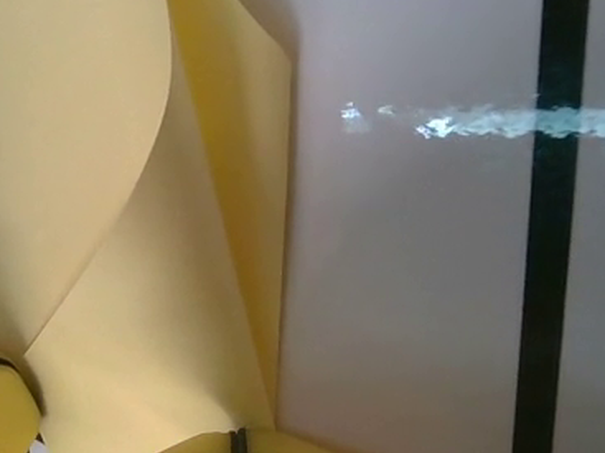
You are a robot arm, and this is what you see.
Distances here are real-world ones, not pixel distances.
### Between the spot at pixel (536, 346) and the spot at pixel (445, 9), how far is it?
35 millimeters

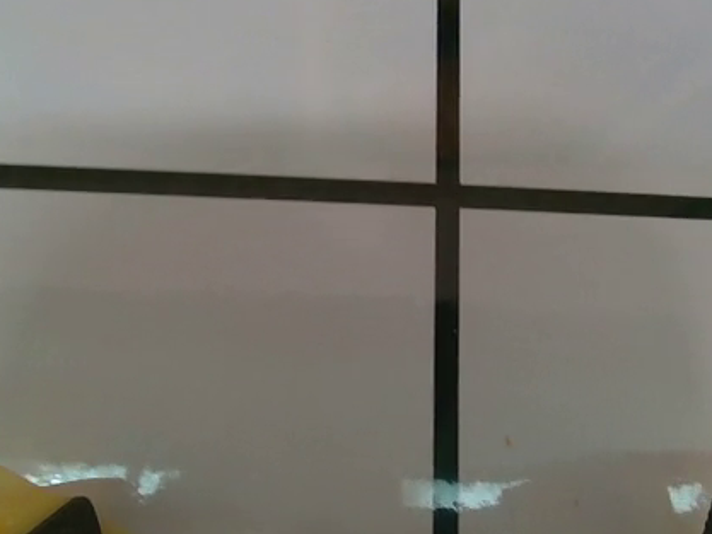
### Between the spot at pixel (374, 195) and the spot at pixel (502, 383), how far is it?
36 millimeters

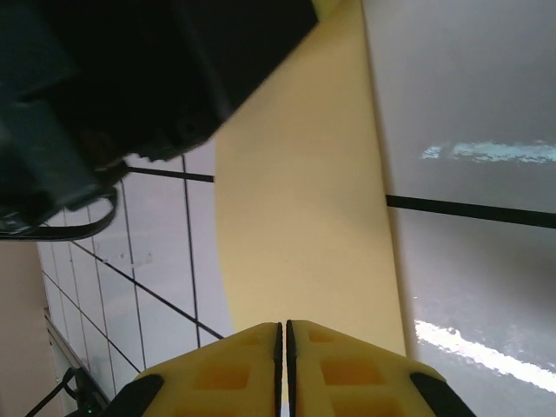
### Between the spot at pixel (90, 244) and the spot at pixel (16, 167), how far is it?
341 millimeters

